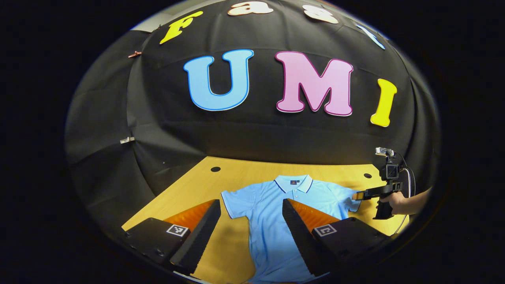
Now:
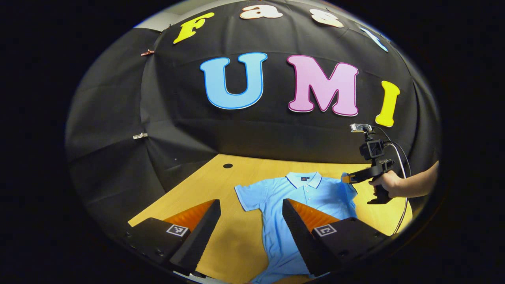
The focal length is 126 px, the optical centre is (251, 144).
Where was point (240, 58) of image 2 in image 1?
[224, 56]
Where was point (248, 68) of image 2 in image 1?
[233, 67]
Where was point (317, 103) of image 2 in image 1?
[307, 102]
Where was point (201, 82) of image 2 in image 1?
[185, 83]
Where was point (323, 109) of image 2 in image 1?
[314, 108]
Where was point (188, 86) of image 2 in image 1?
[173, 88]
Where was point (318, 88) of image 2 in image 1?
[308, 87]
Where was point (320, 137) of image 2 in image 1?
[311, 138]
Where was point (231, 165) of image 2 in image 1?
[219, 168]
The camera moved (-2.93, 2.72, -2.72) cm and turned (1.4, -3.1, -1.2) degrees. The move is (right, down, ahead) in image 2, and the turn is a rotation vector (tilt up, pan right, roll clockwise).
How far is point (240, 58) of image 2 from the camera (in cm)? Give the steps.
In image 1: (224, 56)
Lens distortion: too large to triangulate
Estimated depth ≈ 45.1 cm
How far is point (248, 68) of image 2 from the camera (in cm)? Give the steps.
In image 1: (233, 67)
Lens distortion: too large to triangulate
Estimated depth ≈ 46.6 cm
